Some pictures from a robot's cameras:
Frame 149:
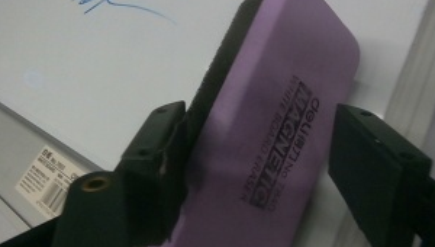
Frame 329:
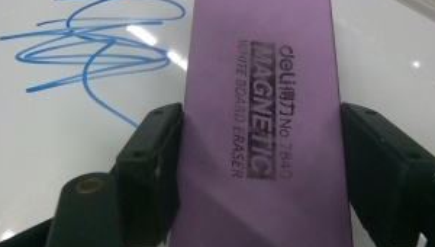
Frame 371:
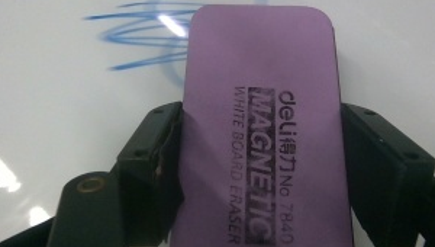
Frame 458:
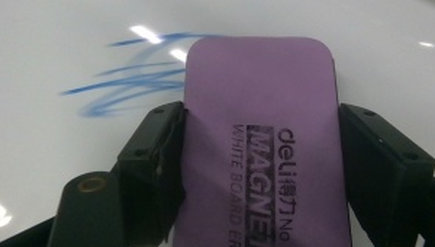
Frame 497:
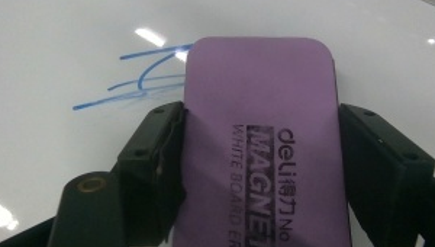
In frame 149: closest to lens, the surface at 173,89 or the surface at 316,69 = the surface at 316,69
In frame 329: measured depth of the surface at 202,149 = 8.7 centimeters
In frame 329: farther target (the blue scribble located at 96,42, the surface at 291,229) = the blue scribble located at 96,42
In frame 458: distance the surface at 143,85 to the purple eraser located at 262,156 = 7.2 centimeters
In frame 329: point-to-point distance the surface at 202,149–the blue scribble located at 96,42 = 8.3 centimeters
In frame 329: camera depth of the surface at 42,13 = 14.3 centimeters
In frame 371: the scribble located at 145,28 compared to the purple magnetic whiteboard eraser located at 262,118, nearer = the purple magnetic whiteboard eraser
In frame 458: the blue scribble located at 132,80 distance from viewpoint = 13.7 centimeters
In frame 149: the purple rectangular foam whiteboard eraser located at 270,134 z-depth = 9.5 centimeters
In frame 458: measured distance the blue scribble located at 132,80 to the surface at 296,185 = 8.6 centimeters
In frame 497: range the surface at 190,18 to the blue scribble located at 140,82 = 3.8 centimeters
